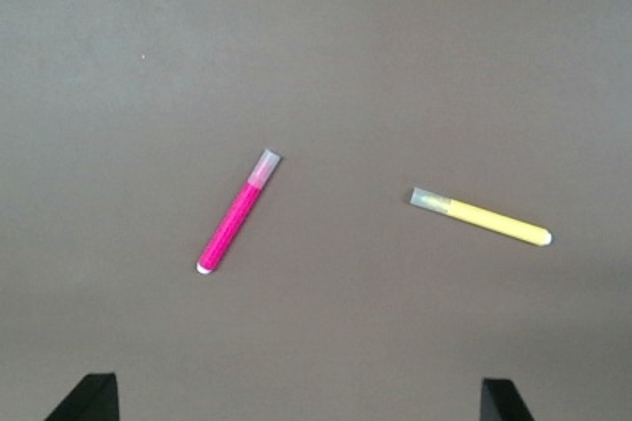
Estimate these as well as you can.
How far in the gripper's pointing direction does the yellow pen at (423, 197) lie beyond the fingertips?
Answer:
40.7 cm
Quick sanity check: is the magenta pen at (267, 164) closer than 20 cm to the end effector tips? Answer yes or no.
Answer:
no
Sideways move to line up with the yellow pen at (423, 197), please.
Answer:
right 8.5 cm
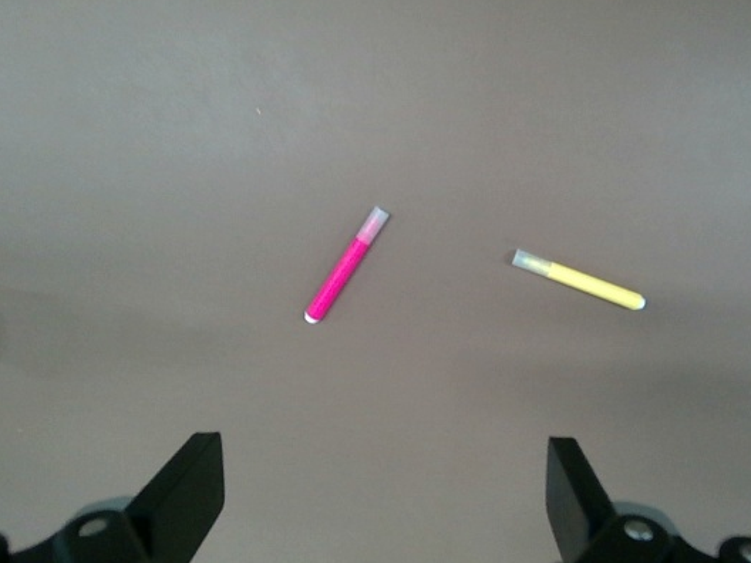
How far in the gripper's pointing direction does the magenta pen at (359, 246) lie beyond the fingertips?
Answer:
37.3 cm
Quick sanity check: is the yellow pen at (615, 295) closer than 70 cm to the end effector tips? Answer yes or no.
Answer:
yes
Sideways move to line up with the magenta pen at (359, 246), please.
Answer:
left 5.1 cm
